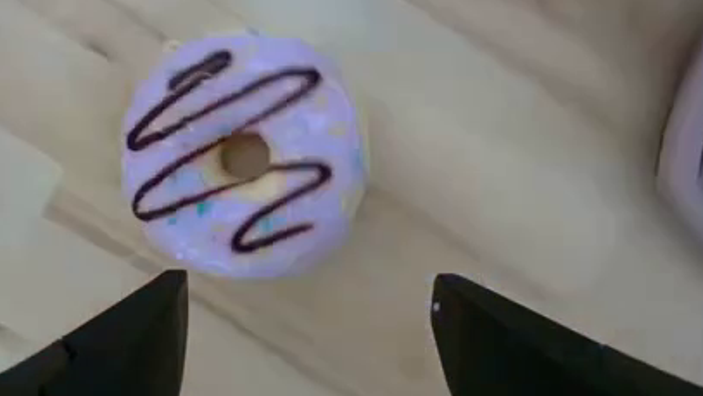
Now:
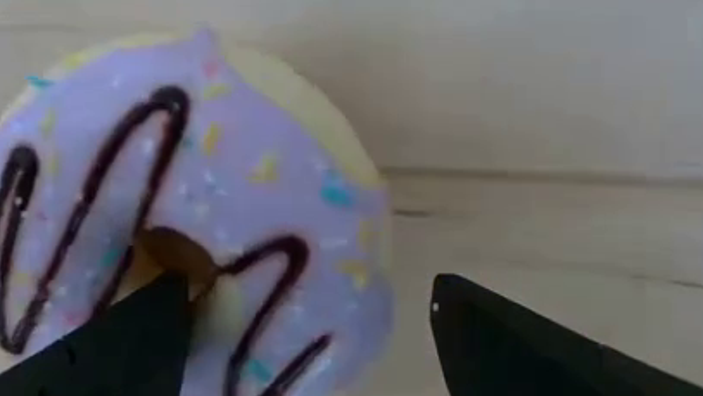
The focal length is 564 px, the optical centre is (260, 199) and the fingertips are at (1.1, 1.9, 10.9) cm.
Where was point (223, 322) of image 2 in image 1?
[263, 191]
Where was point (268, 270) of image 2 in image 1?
[305, 176]
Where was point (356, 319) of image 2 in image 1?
[331, 223]
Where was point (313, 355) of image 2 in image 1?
[300, 232]
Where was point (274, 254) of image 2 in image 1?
[313, 169]
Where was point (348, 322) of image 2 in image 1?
[326, 223]
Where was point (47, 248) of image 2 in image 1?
[186, 113]
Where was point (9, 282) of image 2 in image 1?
[153, 121]
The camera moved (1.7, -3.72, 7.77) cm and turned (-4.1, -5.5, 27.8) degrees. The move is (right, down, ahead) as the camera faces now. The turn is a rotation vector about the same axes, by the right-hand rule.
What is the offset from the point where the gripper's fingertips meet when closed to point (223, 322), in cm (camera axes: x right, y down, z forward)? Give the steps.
In image 1: (263, 191)
Lens distortion: small
Corrected for the turn = (263, 191) rotated by (4.1, 5.5, -27.8) degrees = (302, 138)
Parallax in y = 138 - 322 = -184 px
Pixels from centre = 138 - 199 = -61 px
Depth = (focal length · move down - pixels from centre · move ahead) / parallax = (564 · (-3.72) - (-61) · 7.77) / (-184) = (-2098.08 - (-473.97)) / (-184) = -1624.11 / (-184) = 8.8 cm
Right of the camera = (x - centre x) · depth / focal length = (223 - 260) · 8.8 / 564 = -0.6 cm
Down from the camera = (y - centre y) · depth / focal length = (322 - 199) · 8.8 / 564 = 1.9 cm
From the fingertips = (right, down, depth) - fingertips = (-0.6, 1.9, 8.8) - (1.1, 1.9, 10.9) = (-1.7, 0.0, -2.1) cm
Between the fingers? yes
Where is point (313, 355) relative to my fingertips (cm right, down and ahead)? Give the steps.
In image 1: (300, 232)
Lens distortion: small
Corrected for the turn = (300, 232) rotated by (4.1, 5.5, -27.8) degrees = (354, 158)
Parallax in y = 158 - 355 = -197 px
Pixels from centre = 158 - 199 = -41 px
Depth = (focal length · move down - pixels from centre · move ahead) / parallax = (564 · (-3.72) - (-41) · 7.77) / (-197) = (-2098.08 - (-318.57)) / (-197) = -1779.51 / (-197) = 9.0 cm
Right of the camera = (x - centre x) · depth / focal length = (313 - 260) · 9.0 / 564 = 0.8 cm
Down from the camera = (y - centre y) · depth / focal length = (355 - 199) · 9.0 / 564 = 2.5 cm
From the fingertips = (right, down, depth) - fingertips = (0.8, 2.5, 9.0) - (1.1, 1.9, 10.9) = (-0.3, 0.6, -1.9) cm
Between the fingers? yes
